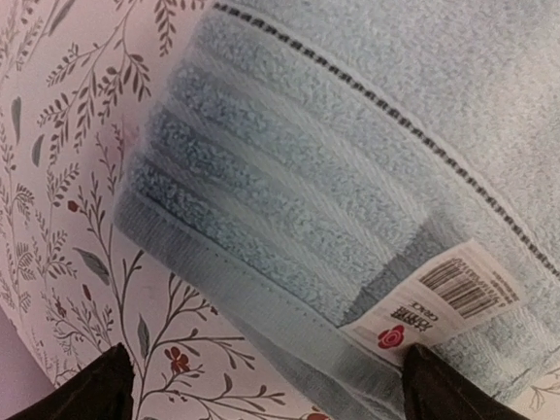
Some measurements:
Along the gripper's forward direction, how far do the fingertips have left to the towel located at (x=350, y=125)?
Around 21 mm.
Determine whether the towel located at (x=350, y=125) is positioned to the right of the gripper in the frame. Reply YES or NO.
YES.
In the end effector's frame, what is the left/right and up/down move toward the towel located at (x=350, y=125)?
Right: 21 mm; up: 69 mm.
